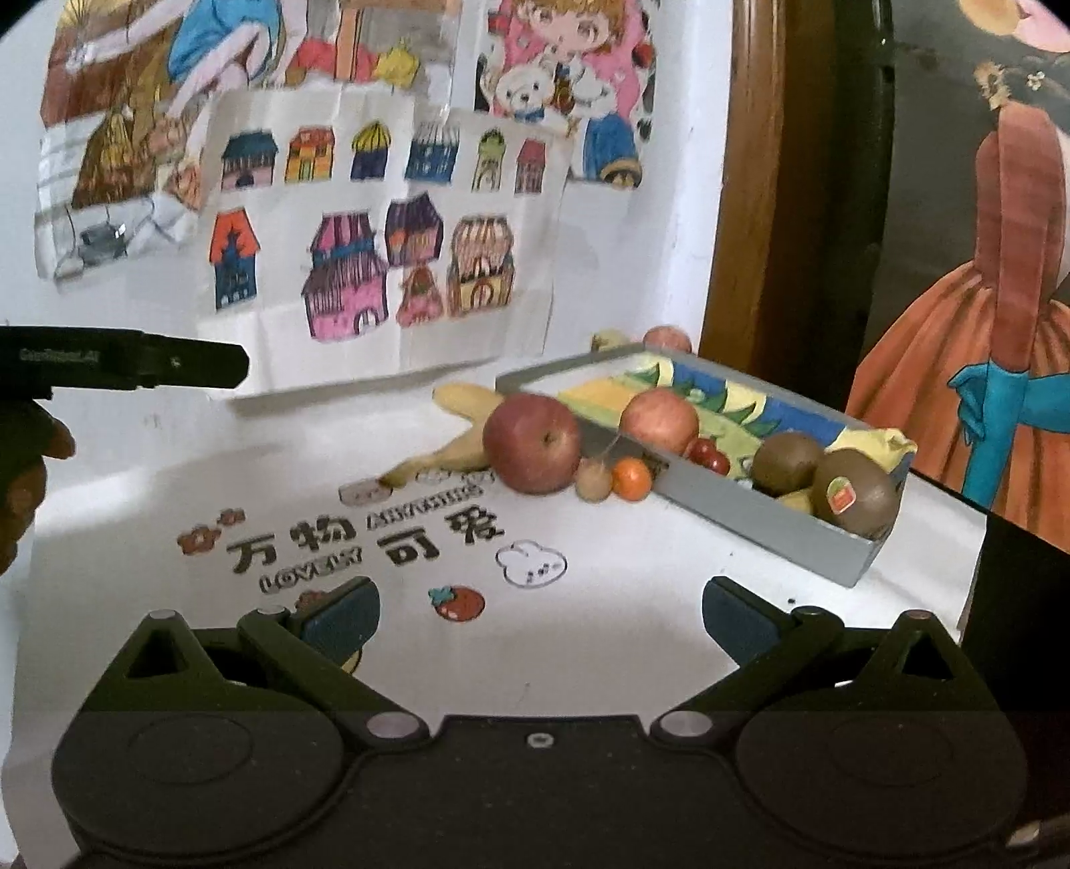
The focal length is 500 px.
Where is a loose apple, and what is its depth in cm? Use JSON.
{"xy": [533, 442], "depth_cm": 32.7}
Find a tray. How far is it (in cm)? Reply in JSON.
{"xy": [768, 518], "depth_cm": 30.0}
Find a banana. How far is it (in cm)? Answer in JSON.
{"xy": [446, 455], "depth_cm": 36.6}
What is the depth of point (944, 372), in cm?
56.6
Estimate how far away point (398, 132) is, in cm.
35.0
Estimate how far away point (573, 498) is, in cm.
35.6
